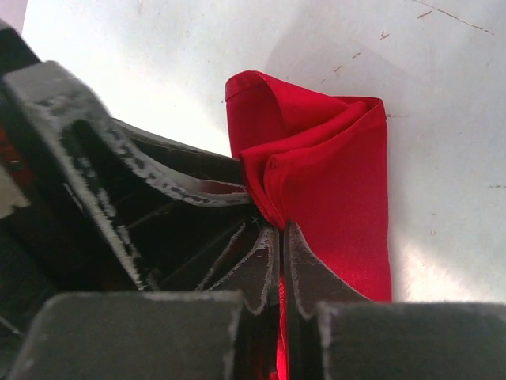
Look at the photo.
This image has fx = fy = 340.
1. Should the end effector go left or right so it's aligned with the napkin at <331, 178>?
right
2. What is the depth gap between the gripper fingertips and the napkin at <331, 178>, along the approach direction only? I need it in mm.
17 millimetres
